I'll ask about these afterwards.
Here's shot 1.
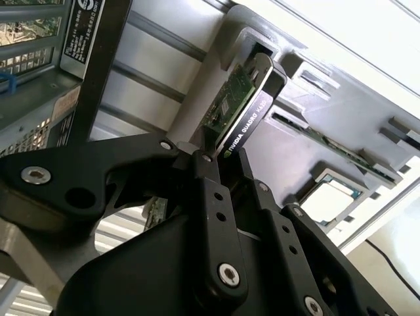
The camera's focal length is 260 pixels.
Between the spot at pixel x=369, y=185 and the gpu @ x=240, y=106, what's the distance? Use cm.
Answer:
20.6 cm
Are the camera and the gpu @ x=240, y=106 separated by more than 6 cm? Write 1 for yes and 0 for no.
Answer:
1
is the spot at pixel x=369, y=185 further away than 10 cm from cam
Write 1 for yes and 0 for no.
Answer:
1
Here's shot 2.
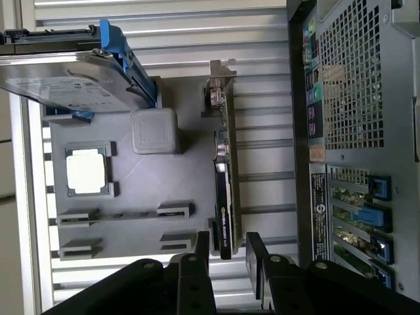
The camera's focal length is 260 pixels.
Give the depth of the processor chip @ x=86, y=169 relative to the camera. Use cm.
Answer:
28.8 cm
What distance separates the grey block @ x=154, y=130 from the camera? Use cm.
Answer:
16.6 cm
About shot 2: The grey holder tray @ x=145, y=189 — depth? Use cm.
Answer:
30.4 cm
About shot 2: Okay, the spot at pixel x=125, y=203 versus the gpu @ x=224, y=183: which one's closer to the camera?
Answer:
the gpu @ x=224, y=183
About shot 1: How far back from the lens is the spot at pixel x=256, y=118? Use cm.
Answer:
13.3 cm
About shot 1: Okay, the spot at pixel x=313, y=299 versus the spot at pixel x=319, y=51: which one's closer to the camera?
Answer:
the spot at pixel x=313, y=299
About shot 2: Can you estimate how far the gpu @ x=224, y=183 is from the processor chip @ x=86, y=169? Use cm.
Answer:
16.2 cm
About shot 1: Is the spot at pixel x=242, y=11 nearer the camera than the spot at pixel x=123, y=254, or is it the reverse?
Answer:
the spot at pixel x=123, y=254
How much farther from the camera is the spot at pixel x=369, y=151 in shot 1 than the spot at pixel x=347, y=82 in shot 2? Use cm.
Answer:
3.9 cm
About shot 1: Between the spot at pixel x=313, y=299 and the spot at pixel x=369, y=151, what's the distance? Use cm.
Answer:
22.1 cm
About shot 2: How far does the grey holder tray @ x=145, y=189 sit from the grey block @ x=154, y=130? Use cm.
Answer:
15.4 cm
